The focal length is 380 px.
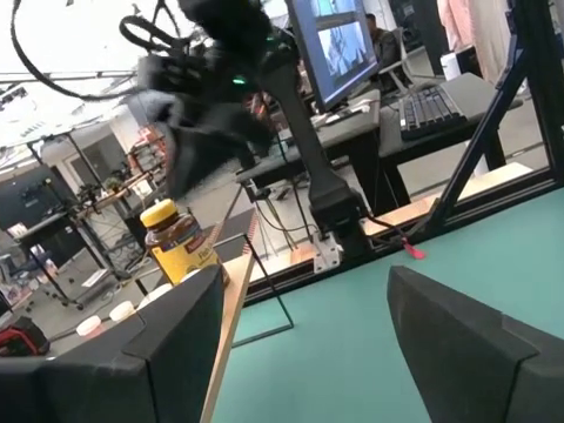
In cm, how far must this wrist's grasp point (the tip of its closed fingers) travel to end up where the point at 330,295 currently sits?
56.2

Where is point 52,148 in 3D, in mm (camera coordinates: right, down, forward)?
(-2551, -698, 4140)

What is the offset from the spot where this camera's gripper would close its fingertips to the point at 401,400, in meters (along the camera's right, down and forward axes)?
(0.123, 0.186, 0.305)

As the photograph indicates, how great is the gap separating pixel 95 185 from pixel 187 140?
4429 mm

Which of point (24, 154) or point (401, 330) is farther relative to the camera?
point (24, 154)

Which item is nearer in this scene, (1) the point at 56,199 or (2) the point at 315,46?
(2) the point at 315,46

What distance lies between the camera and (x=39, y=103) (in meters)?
4.126

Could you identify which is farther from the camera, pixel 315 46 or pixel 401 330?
pixel 315 46

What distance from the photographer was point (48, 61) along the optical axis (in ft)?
12.473

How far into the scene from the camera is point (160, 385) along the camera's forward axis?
0.199 ft

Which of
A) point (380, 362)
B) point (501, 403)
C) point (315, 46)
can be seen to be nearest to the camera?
point (501, 403)

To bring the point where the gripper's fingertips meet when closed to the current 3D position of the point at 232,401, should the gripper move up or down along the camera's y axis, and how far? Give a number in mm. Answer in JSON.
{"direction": "down", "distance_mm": 246}

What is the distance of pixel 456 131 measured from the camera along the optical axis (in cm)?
93.7

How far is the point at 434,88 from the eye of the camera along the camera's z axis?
1.283 metres

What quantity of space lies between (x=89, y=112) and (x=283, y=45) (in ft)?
14.589

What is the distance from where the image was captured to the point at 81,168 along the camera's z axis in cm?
427.7

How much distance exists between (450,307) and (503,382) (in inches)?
0.74

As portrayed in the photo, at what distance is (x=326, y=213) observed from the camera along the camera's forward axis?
0.643 m

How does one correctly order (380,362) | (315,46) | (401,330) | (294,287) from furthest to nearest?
(315,46) > (294,287) > (380,362) > (401,330)

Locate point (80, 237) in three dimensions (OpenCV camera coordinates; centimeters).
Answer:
(-208.6, 27.4, 386.6)

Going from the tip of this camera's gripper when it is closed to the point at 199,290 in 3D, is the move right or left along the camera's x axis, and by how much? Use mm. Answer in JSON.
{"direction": "left", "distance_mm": 26}

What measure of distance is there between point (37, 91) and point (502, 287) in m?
4.915

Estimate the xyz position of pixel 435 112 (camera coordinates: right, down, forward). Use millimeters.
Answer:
(411, -267, 1031)

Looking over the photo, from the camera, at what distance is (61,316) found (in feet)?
12.042

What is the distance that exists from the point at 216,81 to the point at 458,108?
83.6 cm

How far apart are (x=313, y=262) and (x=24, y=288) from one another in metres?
4.030

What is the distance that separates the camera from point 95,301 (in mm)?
3716
